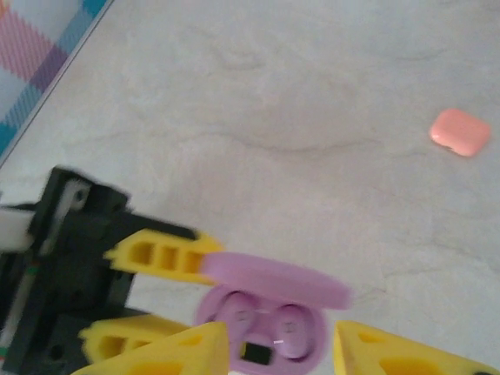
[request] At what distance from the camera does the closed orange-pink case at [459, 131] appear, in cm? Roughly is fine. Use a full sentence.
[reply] From where the picture was taken, the closed orange-pink case at [459, 131] is about 39 cm away.
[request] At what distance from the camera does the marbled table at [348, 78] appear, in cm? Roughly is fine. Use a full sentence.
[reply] From where the picture was taken, the marbled table at [348, 78] is about 46 cm away.
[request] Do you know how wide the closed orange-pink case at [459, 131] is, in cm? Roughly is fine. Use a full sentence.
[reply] The real-world width of the closed orange-pink case at [459, 131] is close to 6 cm.
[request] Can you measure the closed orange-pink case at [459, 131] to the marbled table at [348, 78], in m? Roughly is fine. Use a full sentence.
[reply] distance from the closed orange-pink case at [459, 131] to the marbled table at [348, 78] is roughly 0.16 m
